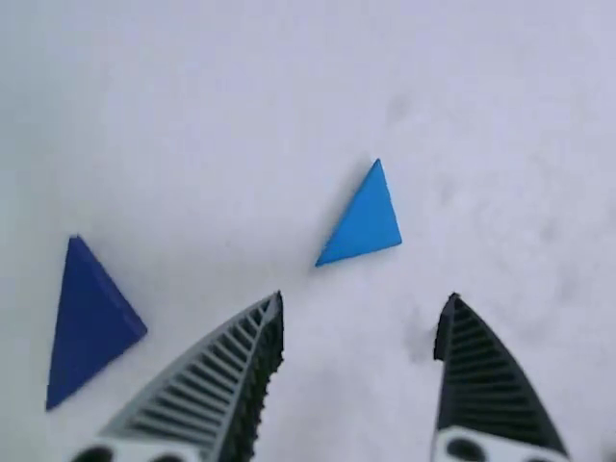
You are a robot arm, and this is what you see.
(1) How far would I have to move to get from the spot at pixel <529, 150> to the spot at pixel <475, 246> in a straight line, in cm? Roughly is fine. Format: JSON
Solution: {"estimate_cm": 4}
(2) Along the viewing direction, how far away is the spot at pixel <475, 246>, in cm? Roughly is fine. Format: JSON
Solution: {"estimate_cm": 17}
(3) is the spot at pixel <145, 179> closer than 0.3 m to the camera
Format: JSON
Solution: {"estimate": true}
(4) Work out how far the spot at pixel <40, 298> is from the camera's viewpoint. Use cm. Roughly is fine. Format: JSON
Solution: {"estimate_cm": 18}
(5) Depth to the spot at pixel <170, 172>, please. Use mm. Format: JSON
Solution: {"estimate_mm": 176}
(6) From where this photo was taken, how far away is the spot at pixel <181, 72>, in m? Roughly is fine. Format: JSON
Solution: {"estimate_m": 0.18}
